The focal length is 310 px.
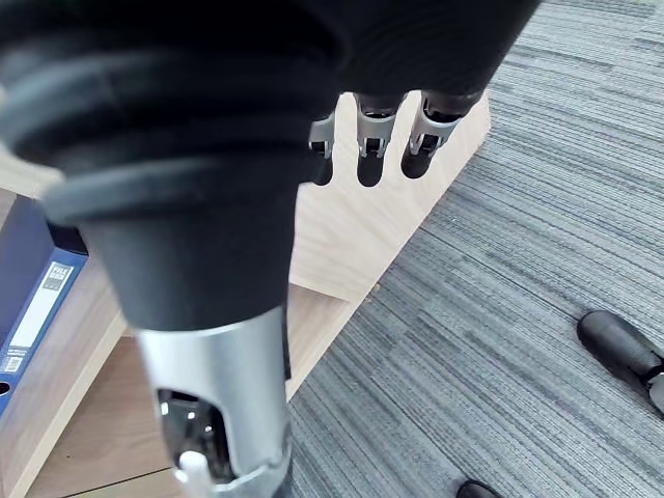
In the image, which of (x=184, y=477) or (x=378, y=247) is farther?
(x=378, y=247)

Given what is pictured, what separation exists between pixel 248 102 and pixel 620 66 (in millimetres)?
786

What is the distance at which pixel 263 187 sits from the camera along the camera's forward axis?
0.050m

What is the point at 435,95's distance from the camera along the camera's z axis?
120 mm

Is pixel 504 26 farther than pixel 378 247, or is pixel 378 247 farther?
pixel 378 247

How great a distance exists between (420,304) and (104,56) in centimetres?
63.3

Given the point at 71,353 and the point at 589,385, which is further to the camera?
the point at 589,385

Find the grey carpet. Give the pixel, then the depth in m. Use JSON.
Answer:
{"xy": [497, 311], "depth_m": 0.546}

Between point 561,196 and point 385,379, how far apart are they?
0.458m

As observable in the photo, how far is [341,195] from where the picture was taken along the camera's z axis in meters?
0.428

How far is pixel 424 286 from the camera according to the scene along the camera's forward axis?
625mm

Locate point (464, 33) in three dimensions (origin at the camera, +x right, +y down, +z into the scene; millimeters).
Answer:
(29, -47, 64)

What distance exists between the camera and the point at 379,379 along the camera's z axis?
2.056 ft

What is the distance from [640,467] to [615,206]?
37.9cm

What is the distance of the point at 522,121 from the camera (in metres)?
0.601

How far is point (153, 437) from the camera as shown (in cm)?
54.6

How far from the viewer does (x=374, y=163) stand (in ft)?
0.585

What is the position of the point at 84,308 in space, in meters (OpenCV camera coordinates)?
(-0.280, 0.056, 0.365)
